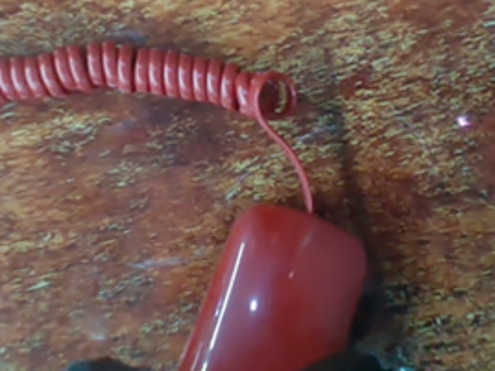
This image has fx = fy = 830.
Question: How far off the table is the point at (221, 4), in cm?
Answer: 0.0 cm

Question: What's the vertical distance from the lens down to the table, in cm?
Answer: 28.3 cm

